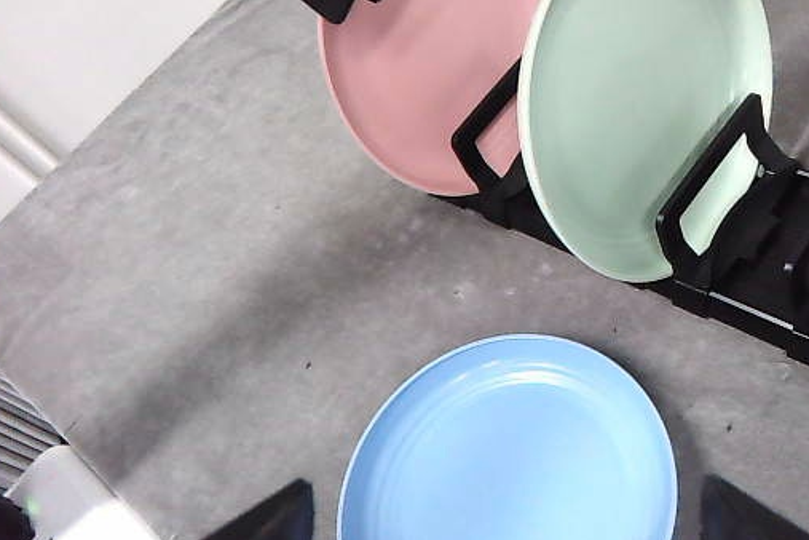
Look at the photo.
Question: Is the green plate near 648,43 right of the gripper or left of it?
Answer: The green plate near 648,43? right.

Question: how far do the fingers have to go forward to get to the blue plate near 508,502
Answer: It's 24.8 cm.

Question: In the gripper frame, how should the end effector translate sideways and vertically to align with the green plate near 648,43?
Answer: Move 8.3 cm to the right and 7.4 cm up.

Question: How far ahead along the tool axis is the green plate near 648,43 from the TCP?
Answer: The green plate near 648,43 is 34.1 cm ahead.

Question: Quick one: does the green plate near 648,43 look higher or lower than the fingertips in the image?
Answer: In the image, the green plate near 648,43 appears higher than the fingertips.

